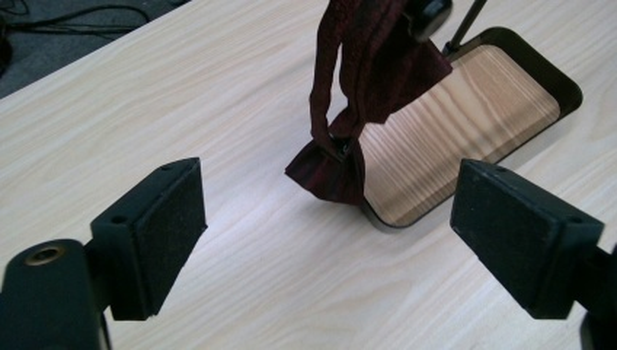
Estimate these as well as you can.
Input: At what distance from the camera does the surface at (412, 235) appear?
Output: Approximately 25.2 cm
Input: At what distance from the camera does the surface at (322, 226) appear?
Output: Approximately 25.8 cm
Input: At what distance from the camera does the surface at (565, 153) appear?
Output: Approximately 26.9 cm
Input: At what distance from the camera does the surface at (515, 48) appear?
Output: Approximately 28.3 cm
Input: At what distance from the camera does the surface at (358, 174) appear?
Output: Approximately 20.9 cm
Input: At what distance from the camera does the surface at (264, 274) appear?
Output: Approximately 24.8 cm
